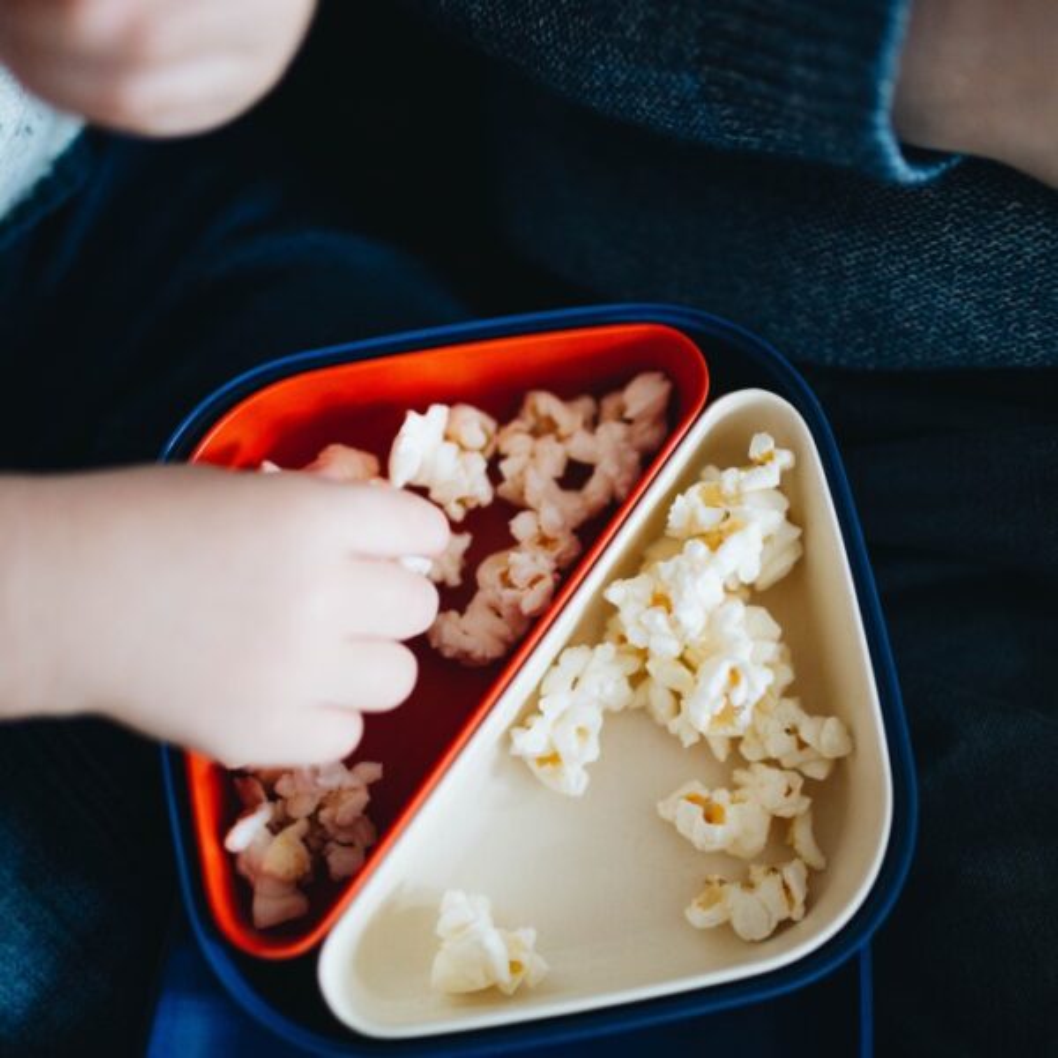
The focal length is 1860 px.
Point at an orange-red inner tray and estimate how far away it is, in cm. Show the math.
Pixel: (441, 685)
Edges: (240, 944), (531, 335)
Span in the image = sqrt((531 - 240)^2 + (944 - 335)^2) = 675 px
Physical span ≈ 13.8 cm
Depth = focal length * physical span / span in the image = 1860 * 13.8 / 675 = 38.0 cm
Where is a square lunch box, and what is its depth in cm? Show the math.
Pixel: (469, 718)
Edges: (469, 1051), (660, 305)
Span in the image = sqrt((660 - 469)^2 + (1051 - 305)^2) = 770 px
Physical span ≈ 15.2 cm
Depth = focal length * physical span / span in the image = 1860 * 15.2 / 770 = 36.7 cm
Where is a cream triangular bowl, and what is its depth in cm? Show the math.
Pixel: (616, 824)
Edges: (409, 1035), (843, 549)
Span in the image = sqrt((843 - 409)^2 + (1035 - 549)^2) = 652 px
Physical span ≈ 12.8 cm
Depth = focal length * physical span / span in the image = 1860 * 12.8 / 652 = 36.5 cm
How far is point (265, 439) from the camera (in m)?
0.39
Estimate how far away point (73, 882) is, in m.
0.39
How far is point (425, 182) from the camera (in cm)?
48.5
